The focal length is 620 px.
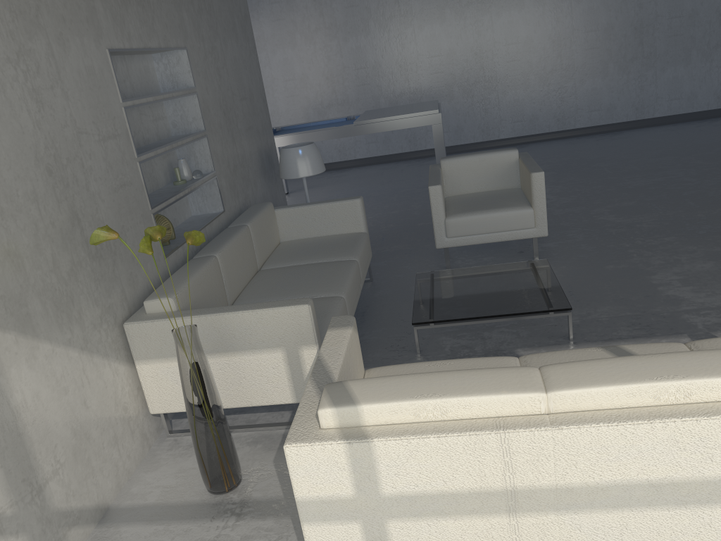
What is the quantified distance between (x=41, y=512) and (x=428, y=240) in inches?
139

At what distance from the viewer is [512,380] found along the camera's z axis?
156cm

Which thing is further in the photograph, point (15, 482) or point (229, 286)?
point (229, 286)

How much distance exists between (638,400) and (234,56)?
3.84m

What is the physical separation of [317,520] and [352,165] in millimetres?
7559

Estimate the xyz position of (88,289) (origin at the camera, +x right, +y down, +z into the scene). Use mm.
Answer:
(-1055, 75, 2420)

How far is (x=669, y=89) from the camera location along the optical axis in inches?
318

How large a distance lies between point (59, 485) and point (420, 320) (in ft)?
5.65

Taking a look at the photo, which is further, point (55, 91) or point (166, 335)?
point (166, 335)

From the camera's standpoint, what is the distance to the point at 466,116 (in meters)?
8.48

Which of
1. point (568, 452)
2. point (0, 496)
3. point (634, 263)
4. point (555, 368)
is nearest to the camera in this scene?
point (568, 452)

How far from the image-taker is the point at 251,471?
2473 millimetres

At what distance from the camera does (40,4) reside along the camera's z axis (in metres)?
2.32

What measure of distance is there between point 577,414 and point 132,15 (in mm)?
2729

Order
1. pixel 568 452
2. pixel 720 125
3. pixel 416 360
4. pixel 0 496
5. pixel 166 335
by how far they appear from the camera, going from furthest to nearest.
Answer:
1. pixel 720 125
2. pixel 416 360
3. pixel 166 335
4. pixel 0 496
5. pixel 568 452

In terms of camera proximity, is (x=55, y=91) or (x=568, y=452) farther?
(x=55, y=91)

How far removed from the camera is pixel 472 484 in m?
1.53

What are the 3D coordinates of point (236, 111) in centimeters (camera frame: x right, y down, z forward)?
(-87, -111, 438)

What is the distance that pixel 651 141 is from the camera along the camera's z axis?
24.0ft

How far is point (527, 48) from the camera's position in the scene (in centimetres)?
810

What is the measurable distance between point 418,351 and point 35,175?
1.90 meters

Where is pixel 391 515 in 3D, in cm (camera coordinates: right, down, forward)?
(8, 62, 159)

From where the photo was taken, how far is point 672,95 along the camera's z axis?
8100 mm
